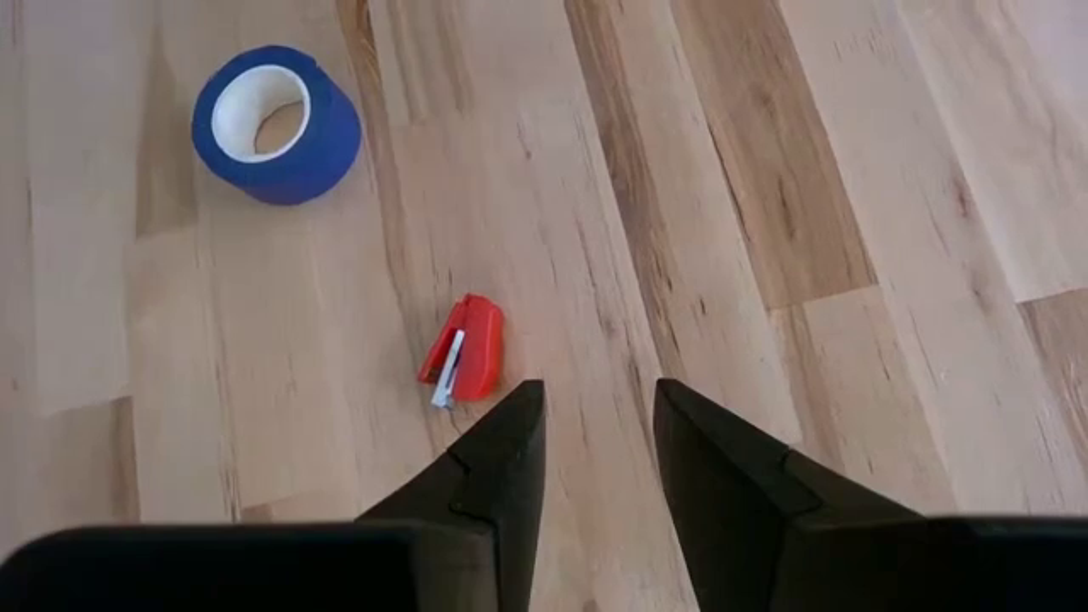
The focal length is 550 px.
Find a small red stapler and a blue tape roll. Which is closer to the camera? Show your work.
Small red stapler: at (463, 366), depth ≈ 20.5 cm
Blue tape roll: at (274, 77), depth ≈ 23.1 cm
Comparison: 20.5 < 23.1
Closer to the camera: small red stapler
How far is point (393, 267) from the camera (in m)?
0.232
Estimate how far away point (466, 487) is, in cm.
6.4
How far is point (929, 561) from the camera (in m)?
0.039
